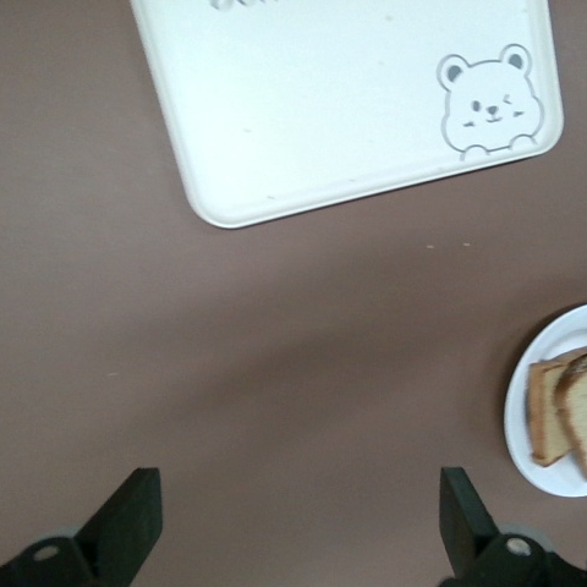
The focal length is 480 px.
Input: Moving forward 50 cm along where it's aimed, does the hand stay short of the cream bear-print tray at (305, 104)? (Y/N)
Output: N
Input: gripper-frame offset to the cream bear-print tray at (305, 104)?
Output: 1.4 cm to the left, then 21.4 cm up, then 28.3 cm forward
